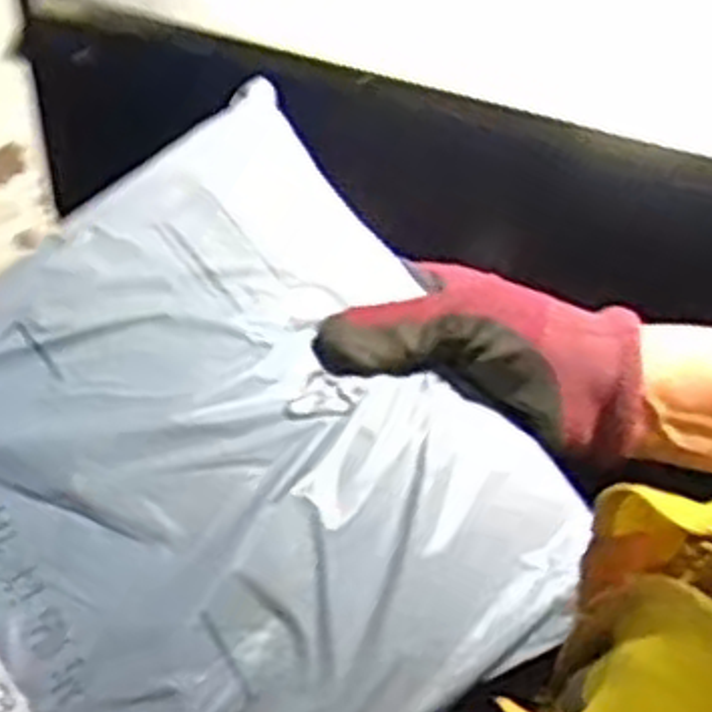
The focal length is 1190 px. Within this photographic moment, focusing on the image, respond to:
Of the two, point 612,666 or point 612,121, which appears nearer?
point 612,666

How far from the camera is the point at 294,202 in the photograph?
51.1 centimetres

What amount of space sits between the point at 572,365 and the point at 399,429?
0.231 ft

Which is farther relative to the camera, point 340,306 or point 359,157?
point 359,157

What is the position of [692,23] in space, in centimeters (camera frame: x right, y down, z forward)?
(23.0, -23.0, 88.3)

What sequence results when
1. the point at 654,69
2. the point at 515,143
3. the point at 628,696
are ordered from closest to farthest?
the point at 628,696, the point at 515,143, the point at 654,69

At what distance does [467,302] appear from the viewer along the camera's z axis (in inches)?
19.32

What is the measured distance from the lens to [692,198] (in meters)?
0.608

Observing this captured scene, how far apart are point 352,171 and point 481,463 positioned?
8.29 inches

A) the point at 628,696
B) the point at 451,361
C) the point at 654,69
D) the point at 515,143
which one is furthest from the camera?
the point at 654,69

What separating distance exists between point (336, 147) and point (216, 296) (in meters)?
0.162

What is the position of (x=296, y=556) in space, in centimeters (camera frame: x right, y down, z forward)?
(-2.3, 7.6, 44.8)

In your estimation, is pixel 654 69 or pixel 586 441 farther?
pixel 654 69

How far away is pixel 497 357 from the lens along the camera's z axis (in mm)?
472

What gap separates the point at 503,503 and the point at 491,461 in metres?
0.018

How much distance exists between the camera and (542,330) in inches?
18.77

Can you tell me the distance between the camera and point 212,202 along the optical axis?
0.506 meters

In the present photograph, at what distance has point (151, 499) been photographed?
0.456m

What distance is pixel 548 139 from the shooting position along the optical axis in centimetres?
59.6

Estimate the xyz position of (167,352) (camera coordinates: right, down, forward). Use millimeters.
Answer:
(-77, -1, 479)

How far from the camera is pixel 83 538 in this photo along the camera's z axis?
0.456 m

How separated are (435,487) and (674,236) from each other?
0.234 meters

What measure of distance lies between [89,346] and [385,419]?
12.5cm
